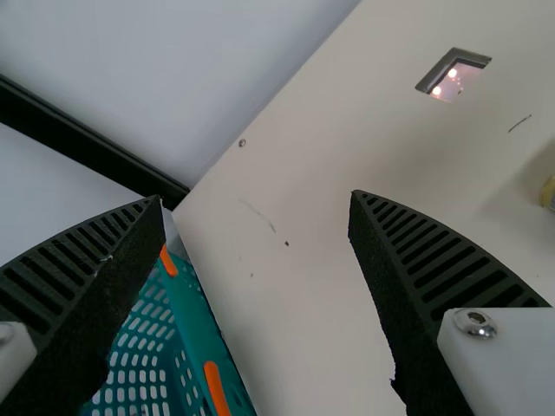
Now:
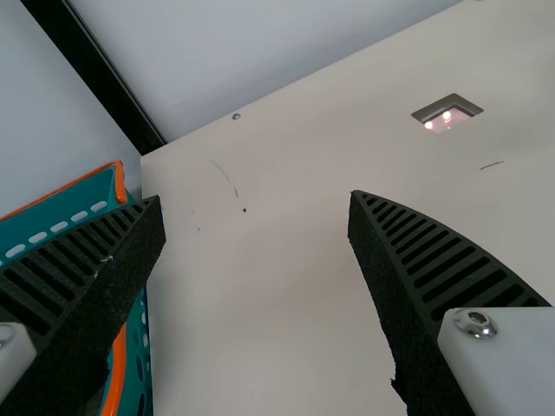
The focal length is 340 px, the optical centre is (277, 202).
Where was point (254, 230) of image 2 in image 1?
[303, 263]
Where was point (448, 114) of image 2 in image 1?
[454, 72]
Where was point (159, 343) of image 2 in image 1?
[258, 400]
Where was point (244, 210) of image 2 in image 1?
[287, 243]
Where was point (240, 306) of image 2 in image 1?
[318, 344]
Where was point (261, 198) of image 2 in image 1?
[298, 227]
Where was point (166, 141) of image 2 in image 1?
[187, 188]
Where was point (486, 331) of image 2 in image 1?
on the gripper
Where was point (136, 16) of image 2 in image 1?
[114, 90]
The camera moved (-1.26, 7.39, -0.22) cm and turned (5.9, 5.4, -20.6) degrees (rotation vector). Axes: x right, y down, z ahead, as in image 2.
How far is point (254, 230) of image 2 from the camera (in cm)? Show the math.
Same point in image 1: (303, 263)
Lens distortion: small
With the camera's turn undone = (303, 263) rotated by (-5.9, -5.4, 20.6) degrees = (242, 299)
Disparity in y = 299 − 230 = 69 px
Pixels from centre = 299 − 202 = 97 px
Depth = (focal length × move down − pixels from centre × move ahead) / disparity = (340 × 7.39 − 97 × (-0.22)) / 69 = (2512.6 − (-21.34)) / 69 = 2533.94 / 69 = 36.7 cm
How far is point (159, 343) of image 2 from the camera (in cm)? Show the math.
Same point in image 1: (258, 400)
Lens distortion: small
With the camera's turn undone = (258, 400) rotated by (-5.9, -5.4, 20.6) degrees = (142, 426)
Disparity in y = 426 − 343 = 83 px
Pixels from centre = 426 − 202 = 224 px
Depth = (focal length × move down − pixels from centre × move ahead) / disparity = (340 × 7.39 − 224 × (-0.22)) / 83 = (2512.6 − (-49.28)) / 83 = 2561.88 / 83 = 30.9 cm
